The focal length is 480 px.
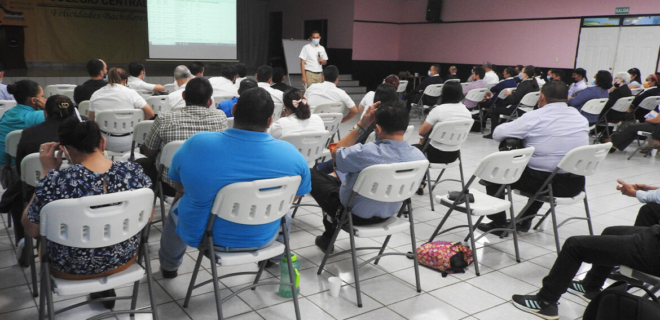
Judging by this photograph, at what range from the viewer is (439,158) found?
431 cm

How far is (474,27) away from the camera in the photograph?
12.8m

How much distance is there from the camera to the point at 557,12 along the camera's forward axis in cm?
1102

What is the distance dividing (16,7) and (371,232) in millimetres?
12186

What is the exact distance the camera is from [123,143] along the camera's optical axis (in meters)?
4.29

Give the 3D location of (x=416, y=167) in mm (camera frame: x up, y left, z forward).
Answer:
(-38, -469, 2580)

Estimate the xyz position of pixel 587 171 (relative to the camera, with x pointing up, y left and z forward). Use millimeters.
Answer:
(-80, -1786, 3307)

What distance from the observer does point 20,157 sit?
2865mm

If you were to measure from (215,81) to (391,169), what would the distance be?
13.9 feet

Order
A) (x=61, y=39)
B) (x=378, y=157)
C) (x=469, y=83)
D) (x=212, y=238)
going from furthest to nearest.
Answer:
1. (x=61, y=39)
2. (x=469, y=83)
3. (x=378, y=157)
4. (x=212, y=238)

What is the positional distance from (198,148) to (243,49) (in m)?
13.9

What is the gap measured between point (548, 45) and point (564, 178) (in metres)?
9.03

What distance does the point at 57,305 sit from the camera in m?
2.47

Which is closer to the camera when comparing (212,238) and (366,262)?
(212,238)

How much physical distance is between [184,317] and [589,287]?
7.48 feet

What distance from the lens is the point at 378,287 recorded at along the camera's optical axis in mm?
2865

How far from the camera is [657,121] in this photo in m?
6.48

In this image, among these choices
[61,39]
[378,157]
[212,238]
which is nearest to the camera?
[212,238]

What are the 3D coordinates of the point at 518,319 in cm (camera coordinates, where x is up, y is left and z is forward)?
(-86, -101, 256)

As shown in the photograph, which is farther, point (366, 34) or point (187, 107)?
point (366, 34)

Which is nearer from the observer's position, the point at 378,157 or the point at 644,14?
the point at 378,157

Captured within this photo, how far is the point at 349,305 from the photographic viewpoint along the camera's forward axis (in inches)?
103

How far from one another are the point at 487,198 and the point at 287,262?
157cm
